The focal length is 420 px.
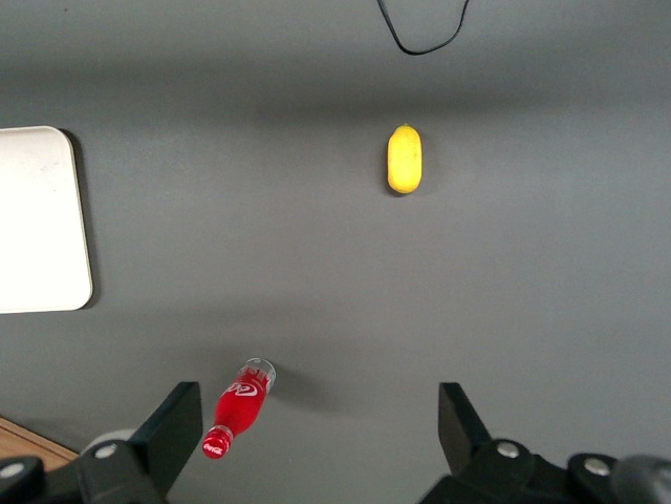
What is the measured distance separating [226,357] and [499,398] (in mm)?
399

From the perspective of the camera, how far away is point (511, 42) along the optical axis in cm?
53.5

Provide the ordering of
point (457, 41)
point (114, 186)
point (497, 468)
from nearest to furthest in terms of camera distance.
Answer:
point (497, 468), point (457, 41), point (114, 186)

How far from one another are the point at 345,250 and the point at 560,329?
320 millimetres

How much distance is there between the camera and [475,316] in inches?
23.05

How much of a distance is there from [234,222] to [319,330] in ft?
0.637

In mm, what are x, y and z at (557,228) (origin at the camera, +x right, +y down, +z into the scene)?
(290, -28, 564)

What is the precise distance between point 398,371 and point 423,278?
14.0 centimetres

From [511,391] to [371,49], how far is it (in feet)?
1.668

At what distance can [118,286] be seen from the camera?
1.963ft

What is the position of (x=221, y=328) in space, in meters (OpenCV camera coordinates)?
(-0.174, 0.114, 0.601)

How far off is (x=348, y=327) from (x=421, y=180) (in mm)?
229

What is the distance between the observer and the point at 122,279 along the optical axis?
0.597 metres

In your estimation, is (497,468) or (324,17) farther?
(324,17)

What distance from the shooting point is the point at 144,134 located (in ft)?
1.865

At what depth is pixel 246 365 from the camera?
1.936 ft

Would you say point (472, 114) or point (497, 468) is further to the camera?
point (472, 114)

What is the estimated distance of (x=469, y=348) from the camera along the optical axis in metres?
0.592

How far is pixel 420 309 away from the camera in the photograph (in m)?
0.587

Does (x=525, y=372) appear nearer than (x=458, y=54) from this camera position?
No

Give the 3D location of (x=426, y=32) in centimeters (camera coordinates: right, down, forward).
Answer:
(10.8, -27.8, 53.5)

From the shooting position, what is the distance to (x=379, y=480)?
62.7cm

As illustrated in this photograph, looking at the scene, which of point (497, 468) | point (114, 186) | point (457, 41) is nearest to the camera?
point (497, 468)
